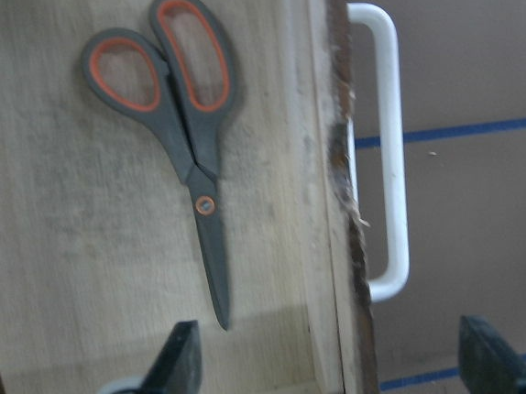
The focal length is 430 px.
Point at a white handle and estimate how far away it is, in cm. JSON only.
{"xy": [386, 286], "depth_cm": 24.6}
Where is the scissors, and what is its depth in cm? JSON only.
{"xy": [184, 123], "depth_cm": 24.1}
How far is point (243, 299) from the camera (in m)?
0.266
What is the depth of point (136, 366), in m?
0.257
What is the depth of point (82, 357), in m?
0.250
